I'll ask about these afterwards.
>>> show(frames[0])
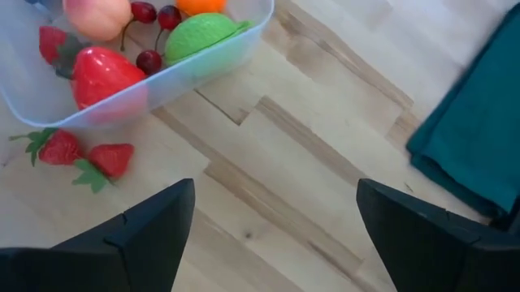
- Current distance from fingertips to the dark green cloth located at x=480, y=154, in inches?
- 11 inches
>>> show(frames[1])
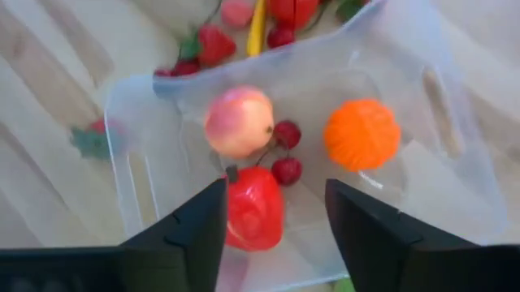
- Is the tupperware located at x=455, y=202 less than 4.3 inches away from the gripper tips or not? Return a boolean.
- false
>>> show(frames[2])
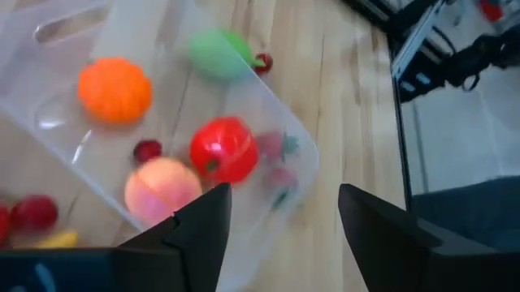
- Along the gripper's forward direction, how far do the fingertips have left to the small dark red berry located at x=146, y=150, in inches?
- 4 inches
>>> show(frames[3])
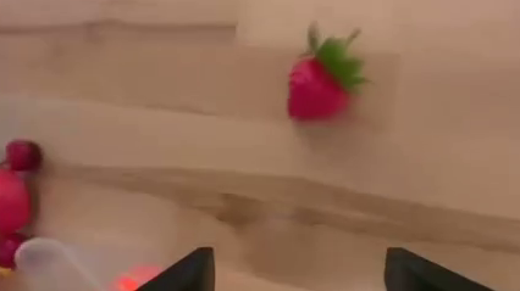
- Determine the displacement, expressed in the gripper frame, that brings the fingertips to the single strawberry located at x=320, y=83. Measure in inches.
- right: 1 inch / up: 2 inches / forward: 4 inches
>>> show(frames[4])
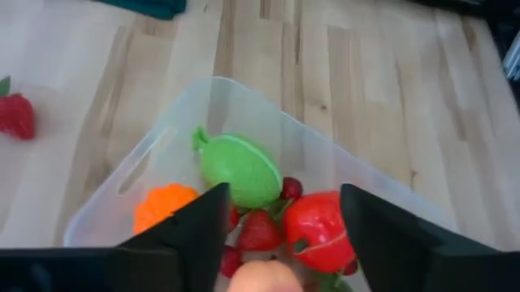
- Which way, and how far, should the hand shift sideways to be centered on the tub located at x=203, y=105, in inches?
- left: 3 inches
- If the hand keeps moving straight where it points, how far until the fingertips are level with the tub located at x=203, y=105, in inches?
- 6 inches
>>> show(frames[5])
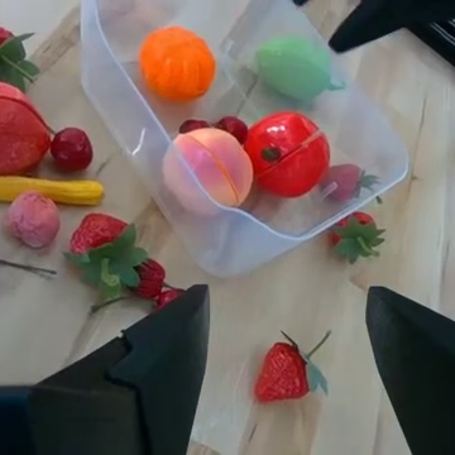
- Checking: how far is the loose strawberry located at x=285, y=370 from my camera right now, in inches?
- 9 inches
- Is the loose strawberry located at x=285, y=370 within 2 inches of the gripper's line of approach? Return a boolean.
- false
